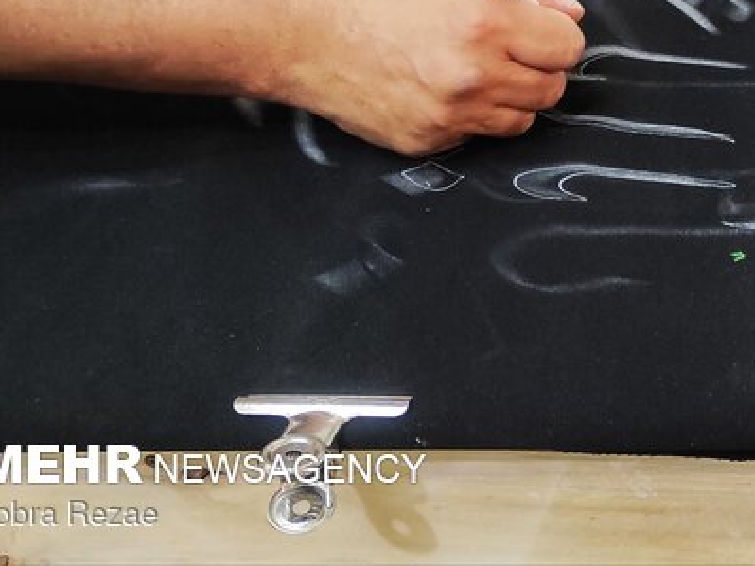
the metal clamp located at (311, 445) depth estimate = 68 cm
